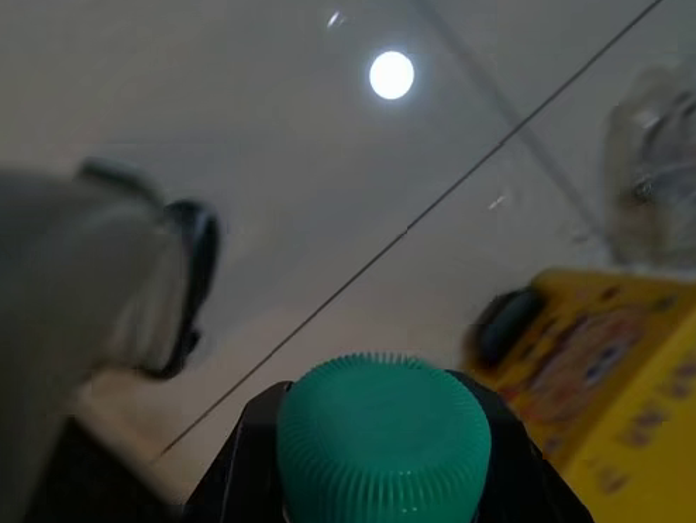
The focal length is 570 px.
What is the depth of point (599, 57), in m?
0.616
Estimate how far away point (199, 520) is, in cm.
6.7
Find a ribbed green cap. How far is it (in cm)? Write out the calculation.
Position in the image: (383, 436)
Opposite edges: (279, 465), (486, 465)
Size in pixels = 486 − 279 = 207 px
Actual size ≈ 2.5 cm
Depth = focal length × actual size / size in pixels = 570 × 2.5 / 207 = 6.9 cm
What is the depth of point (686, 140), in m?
0.597
